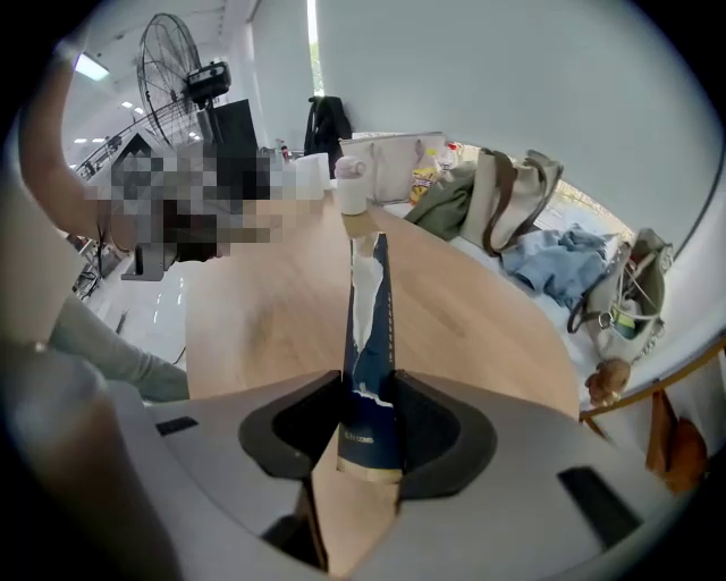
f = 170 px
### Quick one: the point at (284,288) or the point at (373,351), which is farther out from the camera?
the point at (284,288)

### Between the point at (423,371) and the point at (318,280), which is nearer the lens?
the point at (423,371)

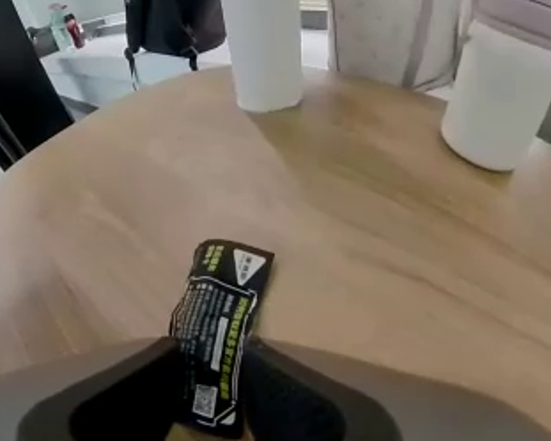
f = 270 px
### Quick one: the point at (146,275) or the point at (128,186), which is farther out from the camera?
the point at (128,186)

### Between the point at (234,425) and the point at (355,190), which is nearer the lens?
the point at (234,425)

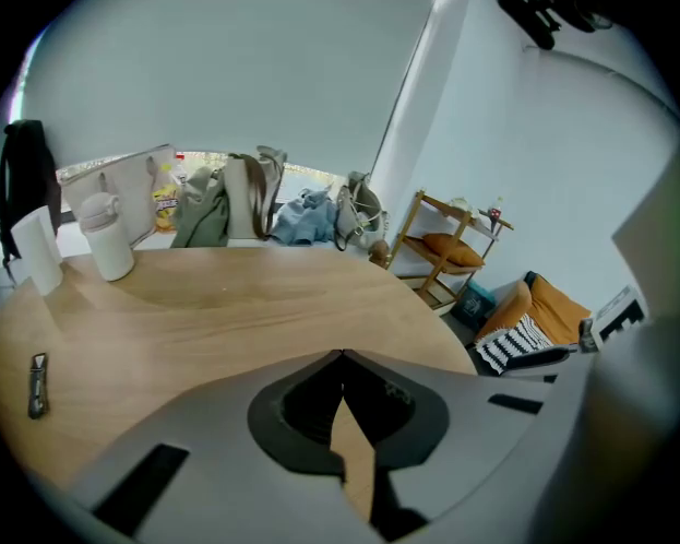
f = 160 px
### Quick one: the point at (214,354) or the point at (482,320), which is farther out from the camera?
the point at (482,320)

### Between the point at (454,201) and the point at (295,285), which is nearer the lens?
the point at (295,285)

